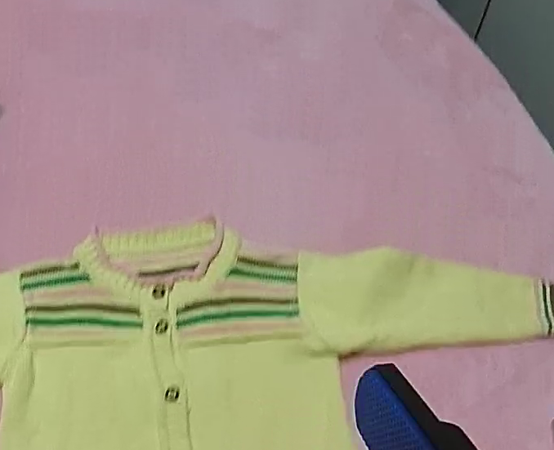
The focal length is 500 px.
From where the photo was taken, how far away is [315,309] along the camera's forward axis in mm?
497

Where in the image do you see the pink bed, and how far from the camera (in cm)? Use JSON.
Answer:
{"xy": [225, 82], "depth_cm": 69.2}

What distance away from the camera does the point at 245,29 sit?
2.559ft

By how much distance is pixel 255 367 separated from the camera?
0.452 meters

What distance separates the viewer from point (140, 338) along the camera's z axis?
449 millimetres

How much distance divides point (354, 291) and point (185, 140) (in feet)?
0.908

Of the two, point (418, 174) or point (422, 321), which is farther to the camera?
point (418, 174)

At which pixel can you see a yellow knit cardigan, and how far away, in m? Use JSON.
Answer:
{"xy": [184, 425], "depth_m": 0.403}

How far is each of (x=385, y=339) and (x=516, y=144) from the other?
1.393ft

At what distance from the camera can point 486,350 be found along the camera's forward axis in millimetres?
495

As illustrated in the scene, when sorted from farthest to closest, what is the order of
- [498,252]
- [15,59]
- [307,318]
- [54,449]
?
[15,59] → [498,252] → [307,318] → [54,449]

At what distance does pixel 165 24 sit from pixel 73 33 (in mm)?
152

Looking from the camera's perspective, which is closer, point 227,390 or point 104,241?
point 227,390

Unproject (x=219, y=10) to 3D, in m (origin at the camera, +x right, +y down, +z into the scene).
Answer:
(-0.084, -0.369, 0.811)

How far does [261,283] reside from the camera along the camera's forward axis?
0.506m

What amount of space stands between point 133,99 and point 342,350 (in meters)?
0.424

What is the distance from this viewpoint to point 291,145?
63.3 cm

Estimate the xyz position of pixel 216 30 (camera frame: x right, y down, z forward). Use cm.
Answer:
(-8.5, -31.3, 76.9)

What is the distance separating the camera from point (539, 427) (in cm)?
44.9
